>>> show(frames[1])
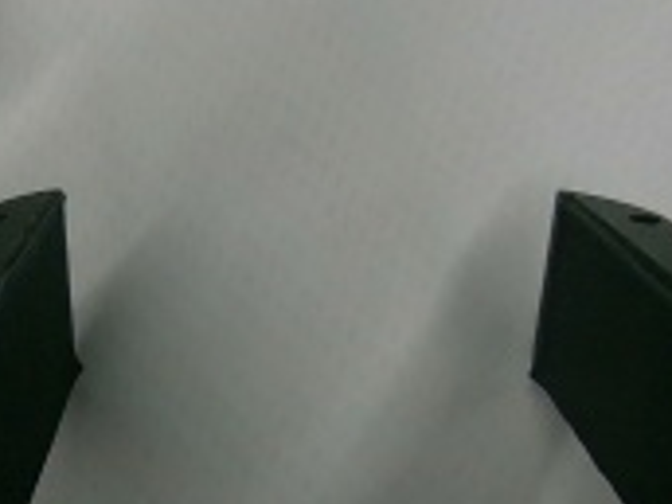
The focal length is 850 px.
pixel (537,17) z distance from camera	0.154 m
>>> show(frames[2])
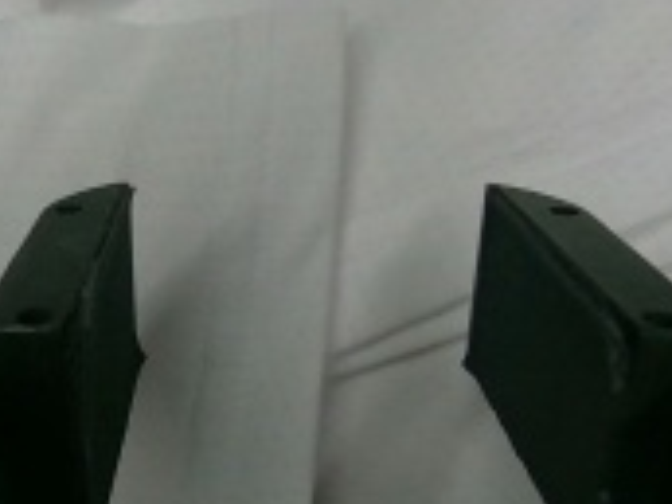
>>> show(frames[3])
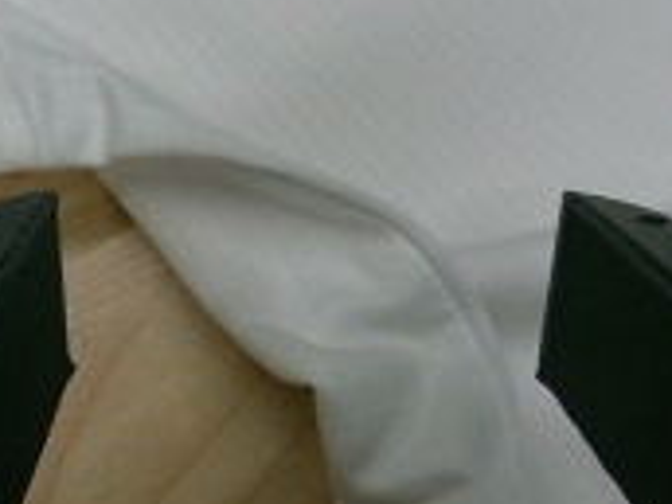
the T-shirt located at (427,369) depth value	0.133 m
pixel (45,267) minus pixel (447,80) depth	-0.062 m
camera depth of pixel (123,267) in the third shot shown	0.139 m
